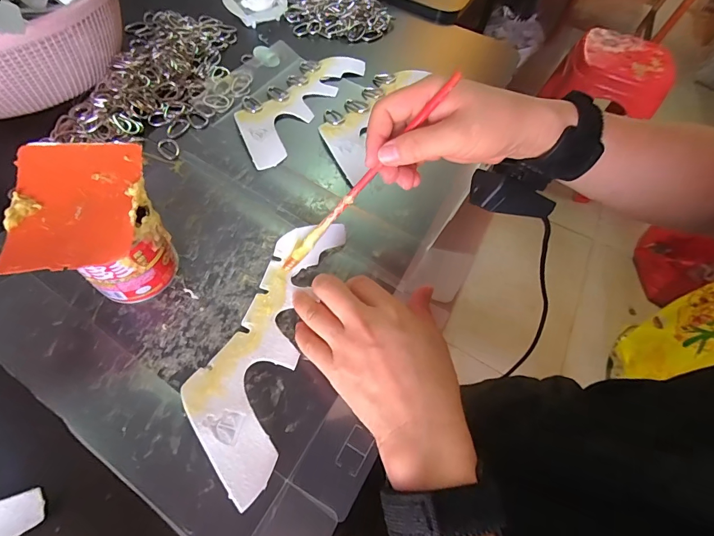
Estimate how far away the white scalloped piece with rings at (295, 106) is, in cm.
44.0
